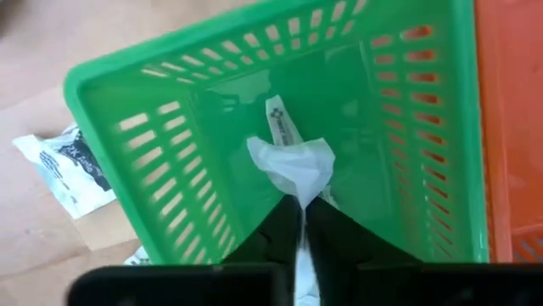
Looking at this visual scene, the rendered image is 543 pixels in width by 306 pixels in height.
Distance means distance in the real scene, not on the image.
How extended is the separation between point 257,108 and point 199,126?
0.099ft

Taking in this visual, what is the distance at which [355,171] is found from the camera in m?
0.140

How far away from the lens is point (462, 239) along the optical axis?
9.4cm

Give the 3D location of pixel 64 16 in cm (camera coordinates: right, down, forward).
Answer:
(-9.6, -6.4, 12.5)

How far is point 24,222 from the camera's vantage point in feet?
0.541

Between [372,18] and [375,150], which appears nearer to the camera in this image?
[372,18]

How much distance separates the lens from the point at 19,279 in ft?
0.593

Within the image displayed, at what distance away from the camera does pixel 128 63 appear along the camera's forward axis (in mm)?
76

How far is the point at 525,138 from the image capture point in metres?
0.130

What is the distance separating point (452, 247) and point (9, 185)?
22.7 cm

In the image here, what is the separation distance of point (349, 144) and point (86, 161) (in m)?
0.137

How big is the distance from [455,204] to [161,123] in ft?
0.373

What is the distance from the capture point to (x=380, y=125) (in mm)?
130

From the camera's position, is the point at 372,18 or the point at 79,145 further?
the point at 79,145

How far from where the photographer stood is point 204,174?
0.136m

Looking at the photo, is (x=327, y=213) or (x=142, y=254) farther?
(x=142, y=254)

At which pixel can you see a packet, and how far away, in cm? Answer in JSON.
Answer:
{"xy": [63, 166], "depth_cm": 14.6}

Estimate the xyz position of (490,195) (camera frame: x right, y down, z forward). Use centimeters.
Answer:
(6.6, 1.2, 8.3)
